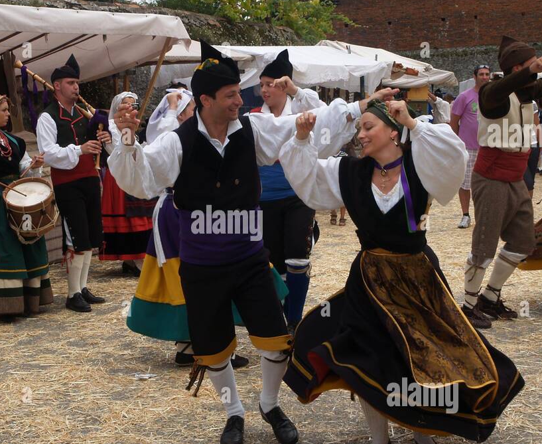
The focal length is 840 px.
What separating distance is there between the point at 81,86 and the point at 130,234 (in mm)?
4977

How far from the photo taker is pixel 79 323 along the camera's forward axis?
263 inches

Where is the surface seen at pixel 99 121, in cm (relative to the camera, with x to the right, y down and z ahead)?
(-151, -88, 733)

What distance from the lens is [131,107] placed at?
3.58 meters

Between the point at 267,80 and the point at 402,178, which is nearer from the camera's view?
the point at 402,178

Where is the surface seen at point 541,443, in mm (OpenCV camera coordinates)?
(1279, 1048, 4012)

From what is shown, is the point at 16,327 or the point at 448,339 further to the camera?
the point at 16,327

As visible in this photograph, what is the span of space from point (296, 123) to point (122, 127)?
78cm

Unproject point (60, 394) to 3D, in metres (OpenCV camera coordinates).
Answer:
(-1.25, 1.02, 4.89)

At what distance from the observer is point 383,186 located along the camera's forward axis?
12.2 feet

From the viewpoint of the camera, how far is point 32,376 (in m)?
5.25

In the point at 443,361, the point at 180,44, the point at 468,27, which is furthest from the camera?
the point at 468,27

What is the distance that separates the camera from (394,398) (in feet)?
10.8

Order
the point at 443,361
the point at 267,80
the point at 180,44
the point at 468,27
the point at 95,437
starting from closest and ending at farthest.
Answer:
the point at 443,361
the point at 95,437
the point at 267,80
the point at 180,44
the point at 468,27

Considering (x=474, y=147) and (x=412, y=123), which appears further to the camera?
(x=474, y=147)

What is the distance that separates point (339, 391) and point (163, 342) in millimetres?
1708

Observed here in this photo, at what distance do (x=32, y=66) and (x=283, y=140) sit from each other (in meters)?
6.32

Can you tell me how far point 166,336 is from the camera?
5257 mm

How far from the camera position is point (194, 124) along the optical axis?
3.91 m

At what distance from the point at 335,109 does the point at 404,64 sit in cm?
1351

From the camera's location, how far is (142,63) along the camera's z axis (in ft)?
32.2

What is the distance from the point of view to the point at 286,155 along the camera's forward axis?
3.76 meters

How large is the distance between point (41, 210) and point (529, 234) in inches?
148
